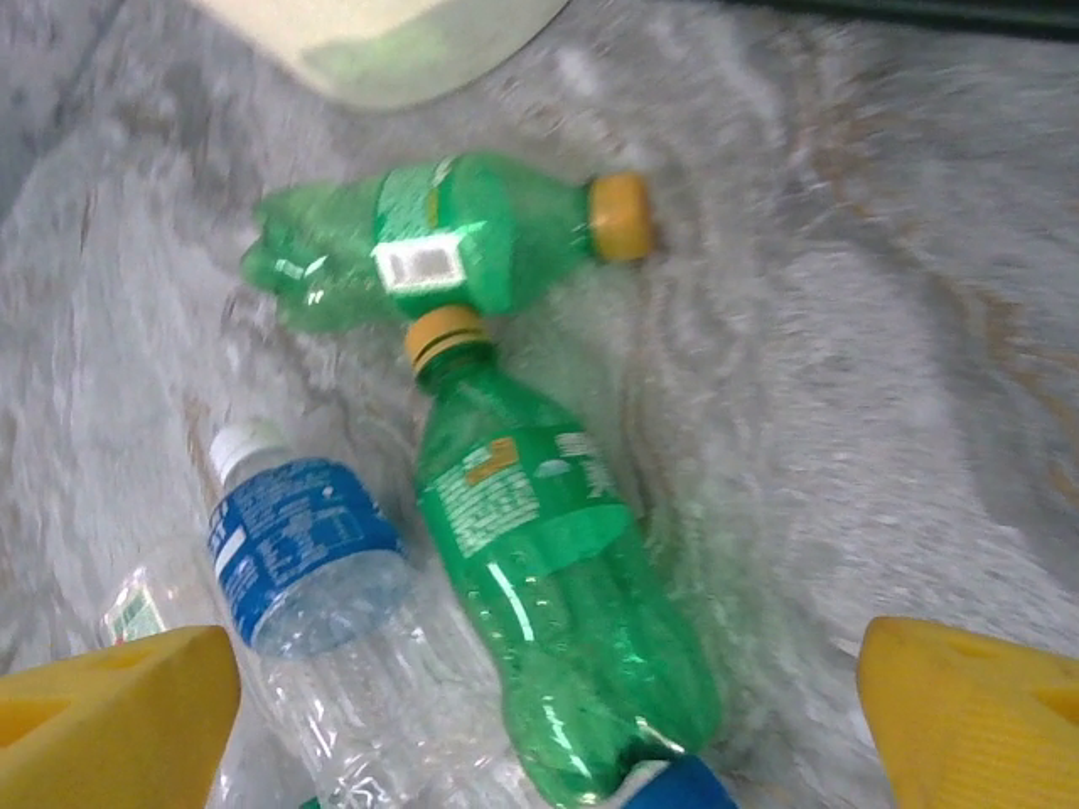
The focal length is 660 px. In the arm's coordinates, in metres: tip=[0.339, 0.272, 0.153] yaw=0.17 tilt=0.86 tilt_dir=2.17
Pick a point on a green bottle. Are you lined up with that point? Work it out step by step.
Green bottle: pixel (609, 686)
Spot straight below the gripper: (734, 632)
Gap right in the image ≈ -0.022 m
Gap up in the image ≈ -0.012 m
Image right, in the arm's axes = (cos(yaw), sin(yaw)) = (cos(0.17), sin(0.17)) = (0.986, 0.169)
Image up, in the arm's axes = (-sin(yaw), cos(yaw)) = (-0.169, 0.986)
Move = gap right × image right + gap up × image up = -0.022 × (0.986, 0.169) + (-0.012) × (-0.169, 0.986) = (-0.020, -0.016) m
Target = tip + move = (0.339, 0.272) + (-0.020, -0.016) = (0.319, 0.256) m
Length of the move = √((-0.020)² + (-0.016)²) = 0.026 m
Lined up (within 0.02 m)? 0.026 ≥ 0.02, so no
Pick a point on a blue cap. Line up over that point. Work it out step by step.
Blue cap: pixel (687, 784)
Spot straight below the gripper: (734, 632)
Gap right in the image ≈ -0.008 m
Gap up in the image ≈ -0.037 m
Image right, in the arm's axes = (cos(yaw), sin(yaw)) = (cos(0.17), sin(0.17)) = (0.986, 0.169)
Image up, in the arm's axes = (-sin(yaw), cos(yaw)) = (-0.169, 0.986)
Move = gap right × image right + gap up × image up = -0.008 × (0.986, 0.169) + (-0.037) × (-0.169, 0.986) = (-0.002, -0.038) m
Target = tip + move = (0.339, 0.272) + (-0.002, -0.038) = (0.337, 0.234) m
Length of the move = √((-0.002)² + (-0.038)²) = 0.038 m
Lined up already (within 0.02 m)? 0.038 ≥ 0.02, so no
